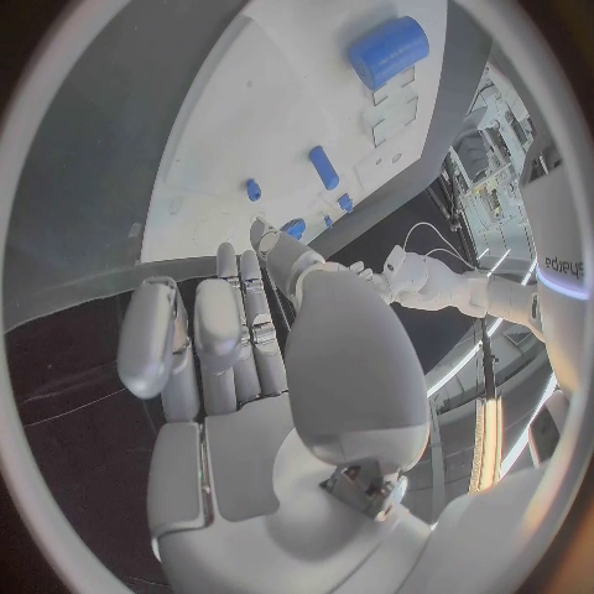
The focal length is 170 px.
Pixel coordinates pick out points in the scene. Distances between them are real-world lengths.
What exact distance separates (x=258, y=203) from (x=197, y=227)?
83 millimetres

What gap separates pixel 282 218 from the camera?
0.902ft

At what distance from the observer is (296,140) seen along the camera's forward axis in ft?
0.47

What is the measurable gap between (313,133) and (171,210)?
0.16 metres

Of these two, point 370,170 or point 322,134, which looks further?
point 370,170

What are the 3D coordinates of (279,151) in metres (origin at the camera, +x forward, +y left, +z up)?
(0.148, 0.012, 0.118)

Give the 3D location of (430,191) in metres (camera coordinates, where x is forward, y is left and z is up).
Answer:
(0.558, -0.639, 0.386)

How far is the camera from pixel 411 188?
0.46m

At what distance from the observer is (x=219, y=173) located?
0.451ft

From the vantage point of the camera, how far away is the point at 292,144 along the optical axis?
0.15 meters

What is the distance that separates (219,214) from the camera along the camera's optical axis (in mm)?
190

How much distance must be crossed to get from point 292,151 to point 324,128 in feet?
0.13

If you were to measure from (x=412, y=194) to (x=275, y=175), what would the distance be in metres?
0.66

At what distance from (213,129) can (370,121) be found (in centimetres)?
16.6

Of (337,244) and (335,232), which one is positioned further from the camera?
(337,244)

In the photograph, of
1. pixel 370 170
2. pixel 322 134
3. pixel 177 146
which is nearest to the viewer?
pixel 177 146

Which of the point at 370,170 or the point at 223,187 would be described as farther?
the point at 370,170

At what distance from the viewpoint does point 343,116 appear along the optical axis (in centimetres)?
13.3

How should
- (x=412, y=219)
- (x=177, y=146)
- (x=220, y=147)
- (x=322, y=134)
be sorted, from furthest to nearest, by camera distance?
1. (x=412, y=219)
2. (x=322, y=134)
3. (x=220, y=147)
4. (x=177, y=146)

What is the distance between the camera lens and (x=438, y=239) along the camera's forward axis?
1.880 feet

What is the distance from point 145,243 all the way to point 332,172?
219 millimetres

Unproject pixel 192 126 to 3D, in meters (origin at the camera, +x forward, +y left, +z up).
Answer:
(0.085, 0.071, 0.097)

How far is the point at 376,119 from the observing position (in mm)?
131
